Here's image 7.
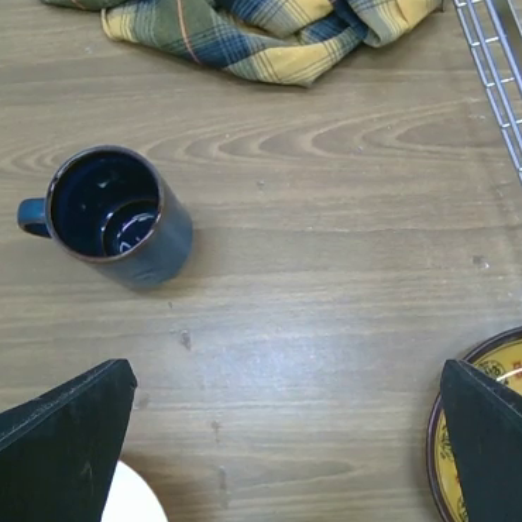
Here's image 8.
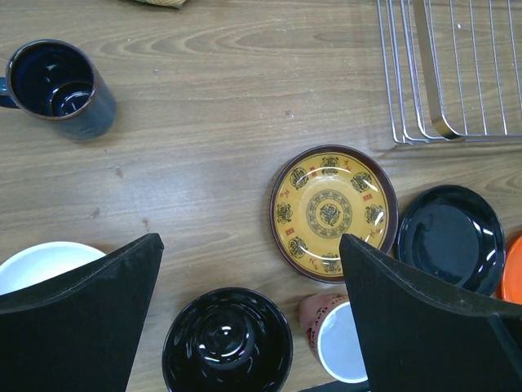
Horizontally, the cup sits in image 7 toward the left.
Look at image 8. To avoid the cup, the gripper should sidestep right.
